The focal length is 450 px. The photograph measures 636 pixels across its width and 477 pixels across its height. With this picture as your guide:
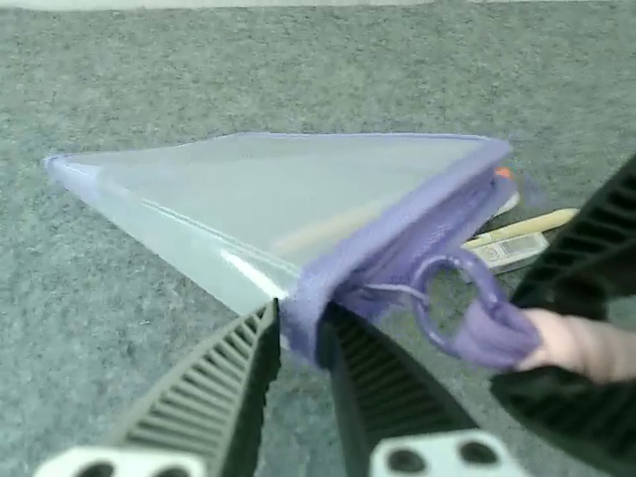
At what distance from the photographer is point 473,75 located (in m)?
0.410

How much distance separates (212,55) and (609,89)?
1.210ft

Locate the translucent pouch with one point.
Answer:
(288, 194)

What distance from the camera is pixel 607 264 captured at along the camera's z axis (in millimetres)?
88

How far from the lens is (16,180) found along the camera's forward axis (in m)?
0.284

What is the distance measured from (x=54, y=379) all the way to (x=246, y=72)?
267 millimetres

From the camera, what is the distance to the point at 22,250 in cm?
25.7

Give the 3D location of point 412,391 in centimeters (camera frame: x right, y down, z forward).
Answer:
(2.0, 3.1, 9.1)

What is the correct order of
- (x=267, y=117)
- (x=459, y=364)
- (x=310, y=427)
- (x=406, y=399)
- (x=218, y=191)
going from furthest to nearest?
(x=267, y=117) > (x=459, y=364) > (x=310, y=427) > (x=218, y=191) > (x=406, y=399)

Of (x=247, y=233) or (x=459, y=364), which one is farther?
(x=459, y=364)

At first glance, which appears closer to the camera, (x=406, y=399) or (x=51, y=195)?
(x=406, y=399)

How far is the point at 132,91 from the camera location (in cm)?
34.3

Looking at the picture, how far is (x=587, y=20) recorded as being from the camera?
50.0 cm

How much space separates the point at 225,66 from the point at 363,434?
1.159 ft

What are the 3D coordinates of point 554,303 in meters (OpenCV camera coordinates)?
(0.051, 0.014, 0.096)

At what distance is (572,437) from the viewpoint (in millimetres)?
77

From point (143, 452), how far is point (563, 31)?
1.837ft

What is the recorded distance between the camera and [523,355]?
3.61 inches
